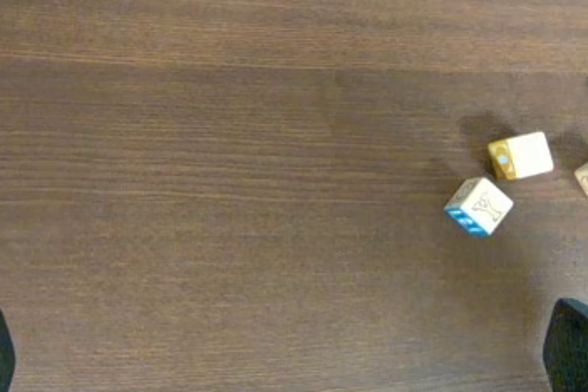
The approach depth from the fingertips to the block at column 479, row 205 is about 0.262 meters.
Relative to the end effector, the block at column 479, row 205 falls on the right.
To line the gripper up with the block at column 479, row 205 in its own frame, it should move 0.143 meters right and 0.143 meters down.
